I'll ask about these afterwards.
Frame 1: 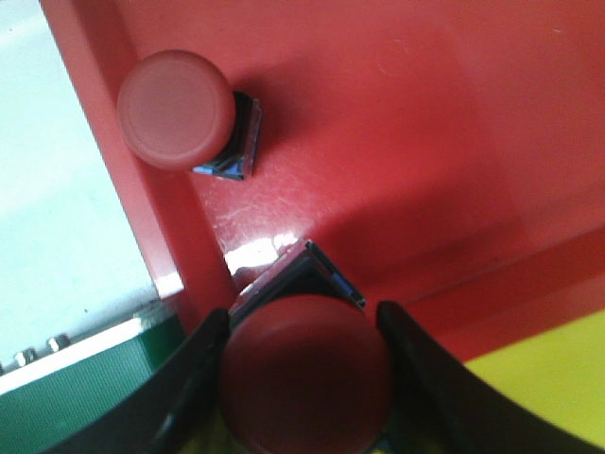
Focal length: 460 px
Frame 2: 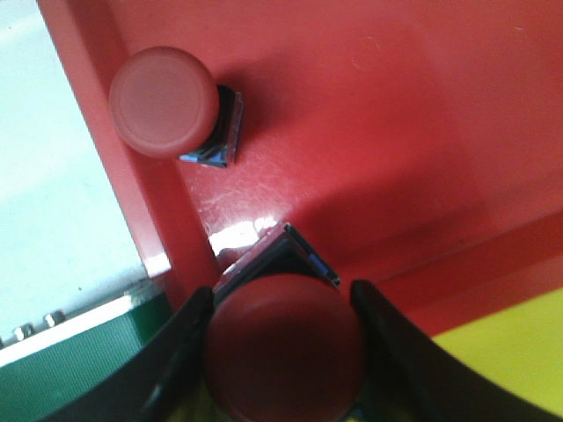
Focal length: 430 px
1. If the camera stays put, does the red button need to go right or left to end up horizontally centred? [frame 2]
right
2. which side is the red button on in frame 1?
left
